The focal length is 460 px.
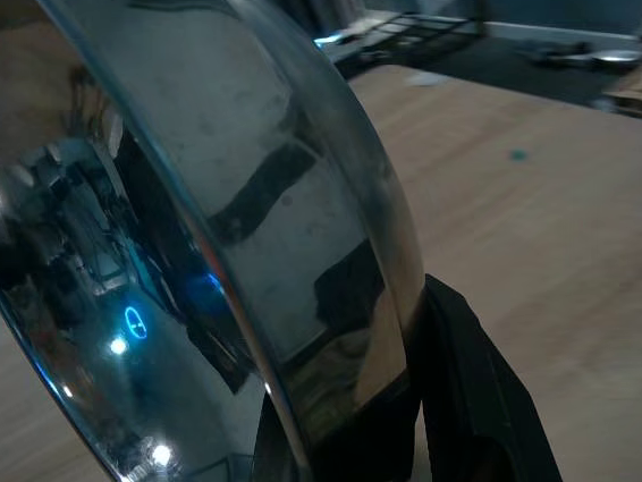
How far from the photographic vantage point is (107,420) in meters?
0.19

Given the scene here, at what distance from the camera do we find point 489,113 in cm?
39.9

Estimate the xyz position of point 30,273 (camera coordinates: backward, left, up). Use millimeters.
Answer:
(-191, 119, -13)

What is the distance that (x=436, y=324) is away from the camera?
7.8cm

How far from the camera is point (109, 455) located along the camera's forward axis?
18.2 cm

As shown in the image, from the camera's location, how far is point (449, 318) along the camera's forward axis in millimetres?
79

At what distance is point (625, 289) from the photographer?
223mm

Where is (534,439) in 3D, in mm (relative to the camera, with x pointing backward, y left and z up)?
(-64, -30, -27)

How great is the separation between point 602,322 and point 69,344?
23.7cm

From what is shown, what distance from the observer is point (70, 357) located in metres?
0.20

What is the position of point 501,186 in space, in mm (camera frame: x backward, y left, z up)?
(-324, -127, 38)

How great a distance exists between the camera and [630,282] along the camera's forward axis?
0.22m

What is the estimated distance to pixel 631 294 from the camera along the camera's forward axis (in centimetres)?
22.0

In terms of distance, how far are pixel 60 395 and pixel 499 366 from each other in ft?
0.60
